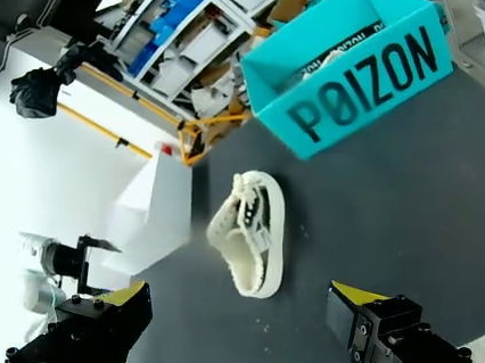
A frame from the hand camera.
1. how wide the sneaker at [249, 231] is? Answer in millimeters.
143 millimeters.
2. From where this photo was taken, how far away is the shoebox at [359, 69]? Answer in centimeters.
30.7 centimeters.
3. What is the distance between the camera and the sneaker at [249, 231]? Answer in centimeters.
39.1 centimeters.
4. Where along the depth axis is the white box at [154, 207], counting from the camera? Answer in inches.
24.1 inches.
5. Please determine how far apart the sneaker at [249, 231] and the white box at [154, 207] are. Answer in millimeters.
331 millimeters.
